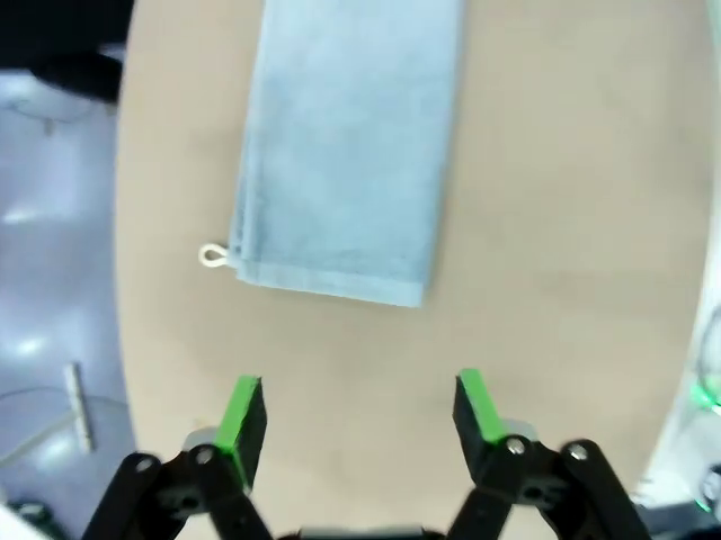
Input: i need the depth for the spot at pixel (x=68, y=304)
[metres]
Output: 1.516
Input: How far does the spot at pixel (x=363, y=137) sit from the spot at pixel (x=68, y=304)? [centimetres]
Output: 178.9
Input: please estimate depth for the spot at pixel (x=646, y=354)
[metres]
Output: 0.315
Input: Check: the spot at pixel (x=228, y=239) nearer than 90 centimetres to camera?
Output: Yep
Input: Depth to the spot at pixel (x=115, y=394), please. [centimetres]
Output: 155.6
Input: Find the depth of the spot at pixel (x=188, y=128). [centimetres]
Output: 34.5
